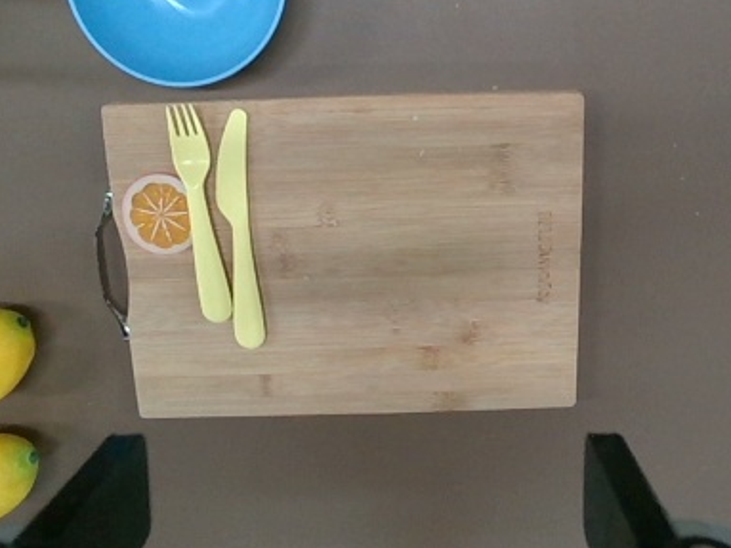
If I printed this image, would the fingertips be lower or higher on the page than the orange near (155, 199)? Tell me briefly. In the image, the fingertips appear lower than the orange near (155, 199).
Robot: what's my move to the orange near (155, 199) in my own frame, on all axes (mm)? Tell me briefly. Estimate: 169 millimetres left, 12 millimetres up and 348 millimetres forward.
